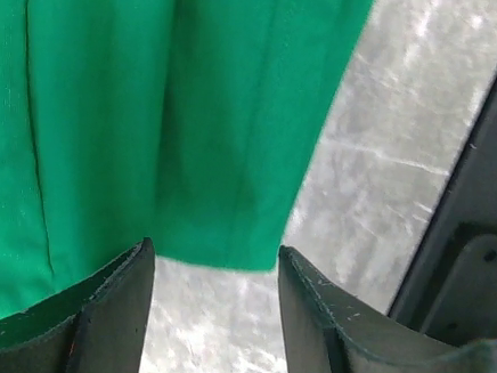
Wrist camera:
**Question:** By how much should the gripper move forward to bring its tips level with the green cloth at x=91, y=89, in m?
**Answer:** 0.037 metres along the approach axis.

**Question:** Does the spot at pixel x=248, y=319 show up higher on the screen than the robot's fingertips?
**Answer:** No.

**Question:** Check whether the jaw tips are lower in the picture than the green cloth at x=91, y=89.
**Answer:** Yes.

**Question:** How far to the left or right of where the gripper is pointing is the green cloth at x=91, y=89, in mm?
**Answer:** Approximately 40 millimetres to the left.

